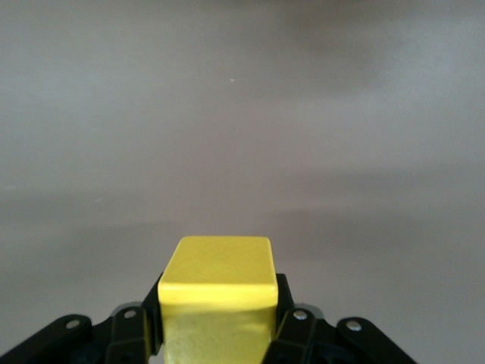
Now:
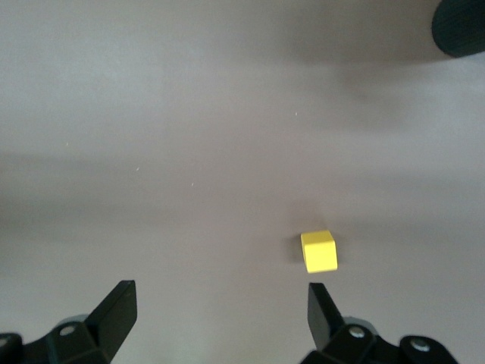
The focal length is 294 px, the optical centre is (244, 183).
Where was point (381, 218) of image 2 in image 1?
[367, 215]
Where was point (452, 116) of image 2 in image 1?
[441, 64]
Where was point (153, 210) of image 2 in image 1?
[42, 246]
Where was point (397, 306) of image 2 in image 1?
[403, 332]
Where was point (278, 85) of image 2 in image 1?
[199, 42]
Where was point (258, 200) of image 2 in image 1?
[194, 212]
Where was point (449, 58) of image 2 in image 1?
out of view
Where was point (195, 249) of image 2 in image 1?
[113, 294]
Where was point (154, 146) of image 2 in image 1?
[30, 151]
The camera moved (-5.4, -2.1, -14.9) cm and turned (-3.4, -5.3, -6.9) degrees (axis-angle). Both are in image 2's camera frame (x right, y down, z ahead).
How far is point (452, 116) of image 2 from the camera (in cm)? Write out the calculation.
In image 1: (441, 64)
Lens distortion: small
With the camera's turn undone = (441, 64) rotated by (3.4, 5.3, 6.9) degrees = (505, 62)
Parallax in y = 62 − 116 = -54 px
Pixels from centre = 62 − 183 = -121 px
Depth = (focal length × move down − pixels from centre × move ahead) ÷ parallax = (294 × (-2.1) − (-121) × (-14.9)) ÷ (-54) = (-617.4 − 1802.9) ÷ (-54) = -2420.3 ÷ (-54) = 44.8 cm
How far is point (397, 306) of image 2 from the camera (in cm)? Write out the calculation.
In image 1: (403, 332)
Lens distortion: small
With the camera's turn undone = (403, 332) rotated by (3.4, 5.3, 6.9) degrees = (415, 338)
Parallax in y = 338 − 306 = 32 px
Pixels from centre = 338 − 183 = 155 px
Depth = (focal length × move down − pixels from centre × move ahead) ÷ parallax = (294 × (-2.1) − 155 × (-14.9)) ÷ 32 = (-617.4 − (-2309.5)) ÷ 32 = 1692.1 ÷ 32 = 52.9 cm
